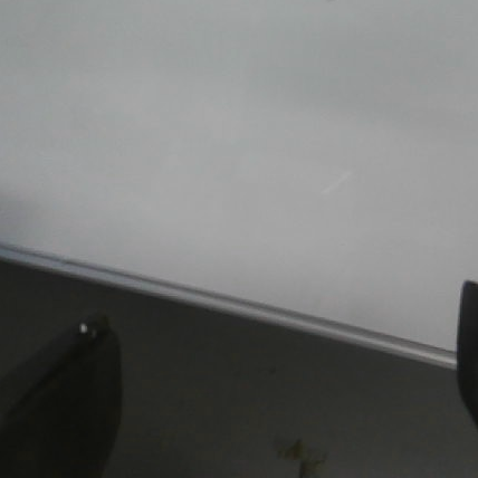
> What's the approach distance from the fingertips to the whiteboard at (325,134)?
Roughly 24.9 centimeters.
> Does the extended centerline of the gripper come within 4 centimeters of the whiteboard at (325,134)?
Yep.
